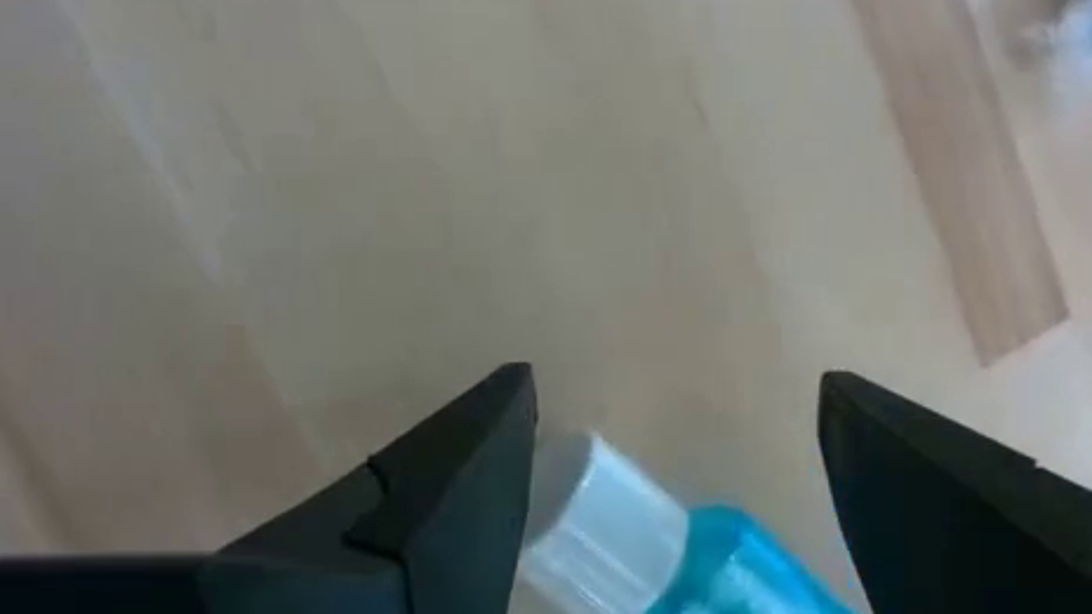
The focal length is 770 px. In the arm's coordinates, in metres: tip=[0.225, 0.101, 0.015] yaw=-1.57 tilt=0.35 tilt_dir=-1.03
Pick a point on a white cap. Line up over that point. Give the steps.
White cap: pixel (608, 506)
Where the gripper would land: (640, 366)
Offset right in the image ≈ -0.009 m
Offset up in the image ≈ -0.018 m
Image right, in the arm's axes = (cos(yaw), sin(yaw)) = (cos(-1.57), sin(-1.57)) = (0.001, -1.000)
Image up, in the arm's axes = (-sin(yaw), cos(yaw)) = (1.000, 0.001)
Move = offset right × image right + offset up × image up = -0.009 × (0.001, -1.000) + (-0.018) × (1.000, 0.001) = (-0.018, 0.009) m
Goal = tip + move = (0.225, 0.101) + (-0.018, 0.009) = (0.207, 0.110) m
Distance to move = √((-0.018)² + 0.009²) = 0.02012 m
Lined up to begin with (within 0.02 m)? 0.02012 ≥ 0.02, so no
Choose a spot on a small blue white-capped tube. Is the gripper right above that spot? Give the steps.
Small blue white-capped tube: pixel (733, 586)
Where the gripper would land: (640, 366)
Offset right in the image ≈ 0.009 m
Offset up in the image ≈ -0.030 m
Image right, in the arm's axes = (cos(yaw), sin(yaw)) = (cos(-1.57), sin(-1.57)) = (0.001, -1.000)
Image up, in the arm's axes = (-sin(yaw), cos(yaw)) = (1.000, 0.001)
Move = offset right × image right + offset up × image up = 0.009 × (0.001, -1.000) + (-0.030) × (1.000, 0.001) = (-0.030, -0.009) m
Goal = tip + move = (0.225, 0.101) + (-0.030, -0.009) = (0.195, 0.092) m
Distance to move = √((-0.030)² + (-0.009)²) = 0.031 m
Lined up (within 0.02 m)? 0.031 ≥ 0.02, so no
